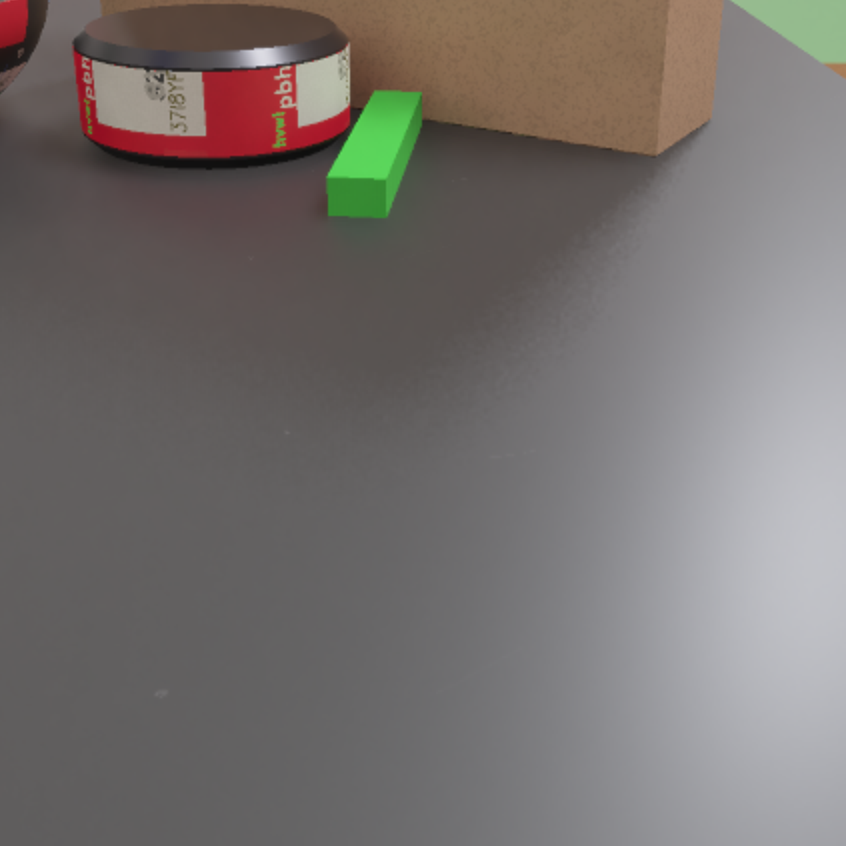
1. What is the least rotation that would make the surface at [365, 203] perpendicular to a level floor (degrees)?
About 0°
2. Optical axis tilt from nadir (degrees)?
About 62°
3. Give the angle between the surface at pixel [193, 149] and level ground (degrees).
About 88°
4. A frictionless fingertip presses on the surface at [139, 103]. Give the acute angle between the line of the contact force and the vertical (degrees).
About 90°
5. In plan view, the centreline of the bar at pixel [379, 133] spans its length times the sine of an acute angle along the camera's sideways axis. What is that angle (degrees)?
About 5°
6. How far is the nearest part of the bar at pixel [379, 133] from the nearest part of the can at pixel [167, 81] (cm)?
About 0.5 centimeters
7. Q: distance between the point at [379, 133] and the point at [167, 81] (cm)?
About 6.3 centimeters
